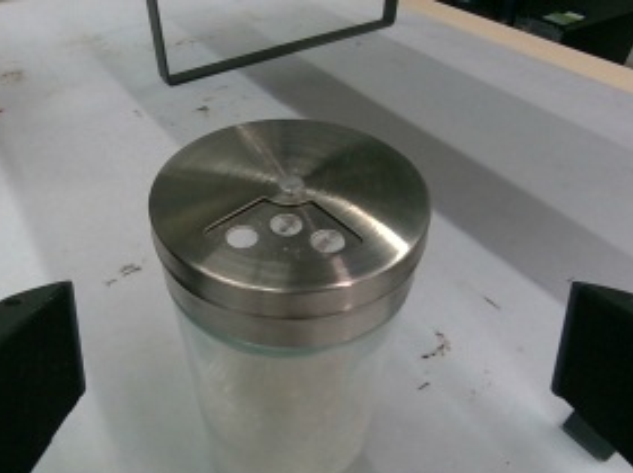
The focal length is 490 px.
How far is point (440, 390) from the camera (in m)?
0.170
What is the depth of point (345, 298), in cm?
7.2
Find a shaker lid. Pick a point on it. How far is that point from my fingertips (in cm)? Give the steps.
Where the fingertips would meet: pixel (310, 298), depth ≈ 11.2 cm
Shaker lid: pixel (291, 210), depth ≈ 8.3 cm
Forward = object depth − fingertip depth = 8.3 − 11.2 = -2.9 cm
Right of the fingertips ≈ -0.5 cm
Down from the fingertips ≈ -1.6 cm
Distance = √(forward² + right² + down²) = √((-2.9)² + (-0.5)² + (-1.6)²) = 3.3 cm
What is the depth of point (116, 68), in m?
0.363
